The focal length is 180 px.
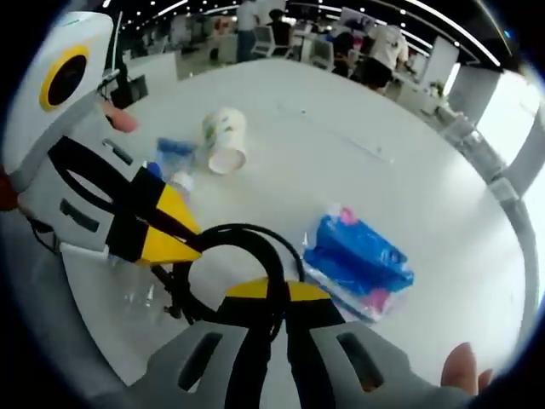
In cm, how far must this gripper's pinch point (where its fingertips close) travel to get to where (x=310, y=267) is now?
6.1

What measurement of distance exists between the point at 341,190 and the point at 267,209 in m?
0.119

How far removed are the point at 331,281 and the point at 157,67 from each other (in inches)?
85.10

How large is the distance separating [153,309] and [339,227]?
0.742 ft

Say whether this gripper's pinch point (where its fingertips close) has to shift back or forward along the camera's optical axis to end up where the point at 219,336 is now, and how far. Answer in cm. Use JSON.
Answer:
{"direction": "back", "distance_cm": 7.7}

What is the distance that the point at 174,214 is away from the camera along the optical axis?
0.348 ft

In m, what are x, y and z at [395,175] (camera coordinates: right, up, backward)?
(0.241, 0.051, -0.305)

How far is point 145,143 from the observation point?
0.286 meters

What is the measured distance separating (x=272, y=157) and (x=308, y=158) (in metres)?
0.062

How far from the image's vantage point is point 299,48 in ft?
8.268

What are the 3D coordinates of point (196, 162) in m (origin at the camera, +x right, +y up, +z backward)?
(-0.129, 0.062, -0.266)

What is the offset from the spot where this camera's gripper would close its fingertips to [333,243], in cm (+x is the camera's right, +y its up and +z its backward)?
(4.8, 1.2, -5.0)

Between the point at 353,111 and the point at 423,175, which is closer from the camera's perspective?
the point at 423,175

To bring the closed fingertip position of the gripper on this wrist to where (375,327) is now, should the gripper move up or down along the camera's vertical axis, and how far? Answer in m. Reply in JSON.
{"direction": "down", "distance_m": 0.094}

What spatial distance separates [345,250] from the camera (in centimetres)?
17.3

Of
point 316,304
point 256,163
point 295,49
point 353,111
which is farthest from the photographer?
point 295,49

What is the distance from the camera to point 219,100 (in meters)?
0.404

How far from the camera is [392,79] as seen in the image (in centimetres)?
158.8

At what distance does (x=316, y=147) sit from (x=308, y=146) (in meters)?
0.015

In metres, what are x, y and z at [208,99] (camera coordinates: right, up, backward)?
(-0.183, 0.274, -0.405)

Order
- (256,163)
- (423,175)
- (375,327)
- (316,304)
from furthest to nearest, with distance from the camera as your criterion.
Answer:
(423,175) > (256,163) > (375,327) > (316,304)

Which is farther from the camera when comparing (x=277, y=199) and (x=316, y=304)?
(x=277, y=199)

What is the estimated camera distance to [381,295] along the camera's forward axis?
165mm

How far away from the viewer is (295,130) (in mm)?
342

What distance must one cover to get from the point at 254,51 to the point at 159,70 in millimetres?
1587

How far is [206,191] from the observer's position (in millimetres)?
236

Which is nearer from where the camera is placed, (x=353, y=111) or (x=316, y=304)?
(x=316, y=304)
